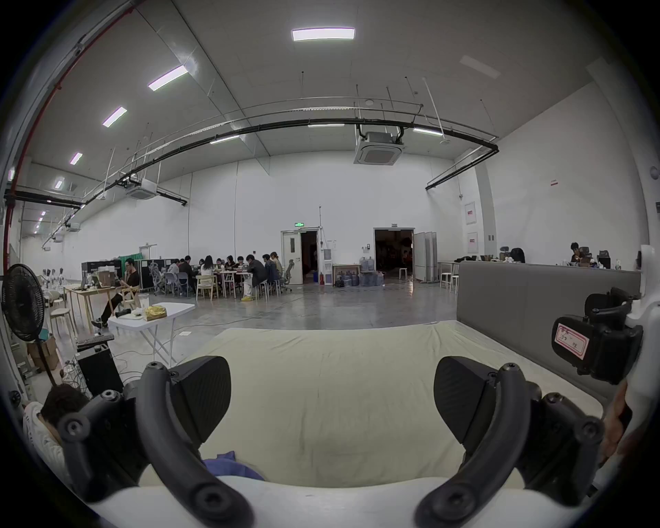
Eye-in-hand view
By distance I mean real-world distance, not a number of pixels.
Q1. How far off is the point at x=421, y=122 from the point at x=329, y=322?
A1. 6.05 m.

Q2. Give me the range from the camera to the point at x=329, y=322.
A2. 3.12 m.

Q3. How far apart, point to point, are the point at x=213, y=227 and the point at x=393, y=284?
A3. 7.39 m.

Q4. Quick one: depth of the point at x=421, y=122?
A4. 4.44 m.

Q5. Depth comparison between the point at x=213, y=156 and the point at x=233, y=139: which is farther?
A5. The point at x=213, y=156.

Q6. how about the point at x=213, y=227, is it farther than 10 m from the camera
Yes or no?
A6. No.

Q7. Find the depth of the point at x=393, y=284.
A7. 6.60 m.

